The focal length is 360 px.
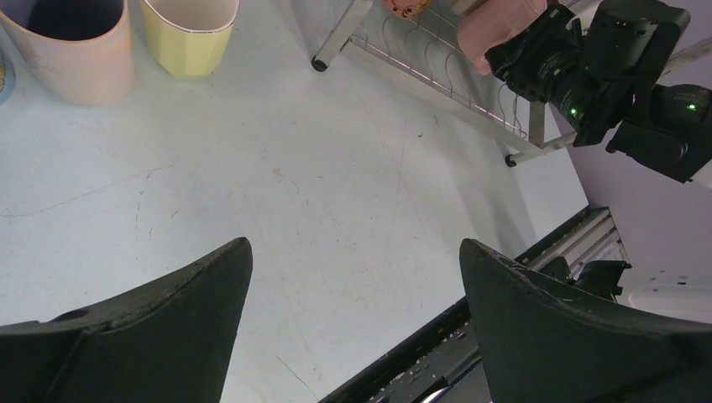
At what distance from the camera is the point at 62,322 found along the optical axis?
69 mm

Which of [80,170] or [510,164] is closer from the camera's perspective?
[80,170]

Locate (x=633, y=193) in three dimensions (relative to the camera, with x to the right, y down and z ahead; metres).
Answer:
(0.559, -0.019, 0.724)

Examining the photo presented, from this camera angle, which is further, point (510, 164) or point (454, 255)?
point (510, 164)

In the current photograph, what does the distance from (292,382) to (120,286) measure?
20.7 centimetres

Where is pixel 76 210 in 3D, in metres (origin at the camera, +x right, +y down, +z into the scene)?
(-0.267, 0.007, 0.340)

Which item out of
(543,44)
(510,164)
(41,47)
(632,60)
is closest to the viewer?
(41,47)

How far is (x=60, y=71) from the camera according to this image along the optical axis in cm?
29.5

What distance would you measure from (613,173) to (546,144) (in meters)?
0.266

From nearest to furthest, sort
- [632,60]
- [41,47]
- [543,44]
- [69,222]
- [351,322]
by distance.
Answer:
1. [41,47]
2. [632,60]
3. [69,222]
4. [543,44]
5. [351,322]

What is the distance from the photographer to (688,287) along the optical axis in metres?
0.419

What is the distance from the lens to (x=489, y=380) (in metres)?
0.117

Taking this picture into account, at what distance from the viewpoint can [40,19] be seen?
313 millimetres

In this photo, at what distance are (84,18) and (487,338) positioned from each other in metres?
0.407

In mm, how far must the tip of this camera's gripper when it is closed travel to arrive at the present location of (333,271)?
313

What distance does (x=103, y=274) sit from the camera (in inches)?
13.43

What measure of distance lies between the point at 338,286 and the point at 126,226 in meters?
0.242

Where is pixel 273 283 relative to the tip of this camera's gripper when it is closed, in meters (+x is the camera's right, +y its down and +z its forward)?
(-0.096, 0.075, 0.266)

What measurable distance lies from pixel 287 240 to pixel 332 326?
119 millimetres

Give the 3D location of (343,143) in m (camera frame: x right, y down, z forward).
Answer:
(-0.019, -0.082, 0.494)

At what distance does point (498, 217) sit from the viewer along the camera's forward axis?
2.011ft

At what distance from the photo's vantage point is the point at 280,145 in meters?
0.450

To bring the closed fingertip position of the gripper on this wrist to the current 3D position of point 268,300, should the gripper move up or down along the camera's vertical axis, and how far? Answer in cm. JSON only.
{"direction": "down", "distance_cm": 9.3}

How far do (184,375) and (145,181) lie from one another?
0.337m

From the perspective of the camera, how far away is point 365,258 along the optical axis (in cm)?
47.9

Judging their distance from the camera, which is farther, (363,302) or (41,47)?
(363,302)

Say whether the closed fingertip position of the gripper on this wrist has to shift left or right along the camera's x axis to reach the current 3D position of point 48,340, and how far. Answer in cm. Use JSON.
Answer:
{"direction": "left", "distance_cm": 4.4}
